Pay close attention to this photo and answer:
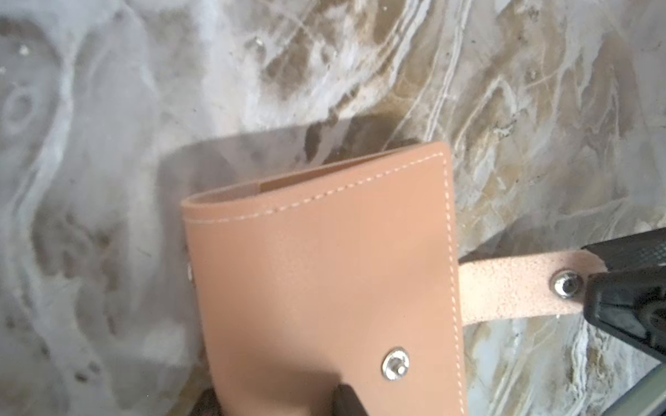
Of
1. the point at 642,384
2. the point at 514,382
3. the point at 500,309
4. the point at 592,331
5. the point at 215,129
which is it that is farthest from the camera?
the point at 642,384

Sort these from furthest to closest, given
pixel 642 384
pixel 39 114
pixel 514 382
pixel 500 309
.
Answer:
pixel 642 384, pixel 514 382, pixel 500 309, pixel 39 114

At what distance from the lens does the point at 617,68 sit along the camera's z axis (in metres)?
0.180

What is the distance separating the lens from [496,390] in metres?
0.163

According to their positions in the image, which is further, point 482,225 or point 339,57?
point 482,225

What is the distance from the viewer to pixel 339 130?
0.106 meters

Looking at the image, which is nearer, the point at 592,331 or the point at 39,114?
the point at 39,114

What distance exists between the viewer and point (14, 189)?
0.066m

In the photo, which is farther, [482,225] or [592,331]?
[592,331]

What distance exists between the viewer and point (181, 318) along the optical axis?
0.288 feet

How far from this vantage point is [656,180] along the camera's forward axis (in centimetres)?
21.3

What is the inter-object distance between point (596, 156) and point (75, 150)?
0.649ft

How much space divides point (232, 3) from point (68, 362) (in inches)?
3.34

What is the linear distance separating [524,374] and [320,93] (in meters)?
0.143

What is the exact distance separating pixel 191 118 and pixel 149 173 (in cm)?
1.5

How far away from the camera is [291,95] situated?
9.7cm

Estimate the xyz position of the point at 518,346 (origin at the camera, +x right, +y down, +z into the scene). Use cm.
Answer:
(7.3, 5.2, 16.7)

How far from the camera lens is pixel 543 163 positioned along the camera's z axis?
160 millimetres

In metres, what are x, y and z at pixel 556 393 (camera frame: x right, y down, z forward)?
(0.098, 0.078, 0.188)

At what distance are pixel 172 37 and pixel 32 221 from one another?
0.154 ft

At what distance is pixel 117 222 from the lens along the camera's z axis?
77mm

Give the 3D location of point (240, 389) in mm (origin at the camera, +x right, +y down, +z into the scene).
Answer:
(-21, 38, 82)

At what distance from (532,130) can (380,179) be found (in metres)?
0.089
